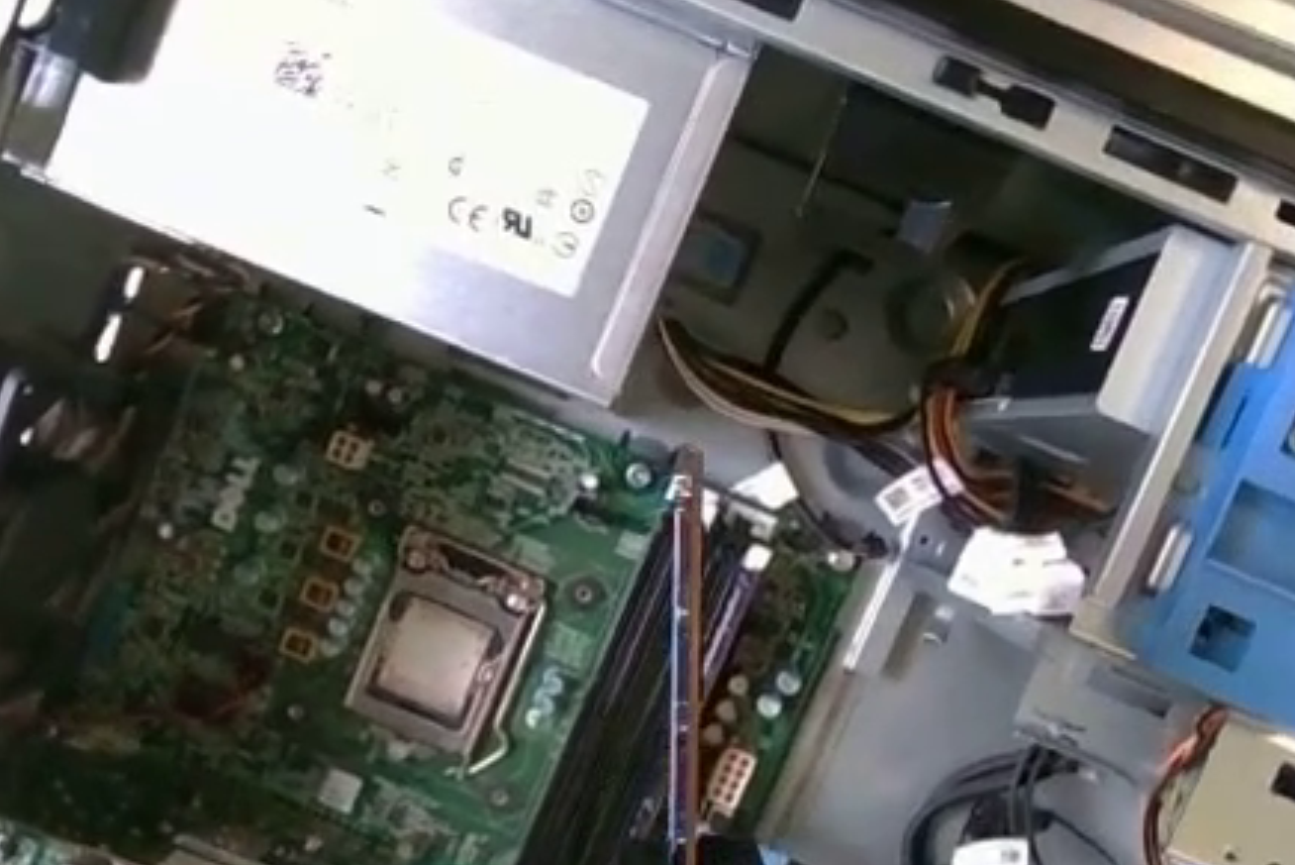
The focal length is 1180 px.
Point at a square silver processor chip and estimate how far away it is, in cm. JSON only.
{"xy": [449, 643], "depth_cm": 38.9}
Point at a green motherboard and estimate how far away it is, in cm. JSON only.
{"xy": [357, 607], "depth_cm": 39.3}
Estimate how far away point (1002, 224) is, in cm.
34.4
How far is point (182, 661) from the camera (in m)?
0.398
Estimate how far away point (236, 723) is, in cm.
39.9
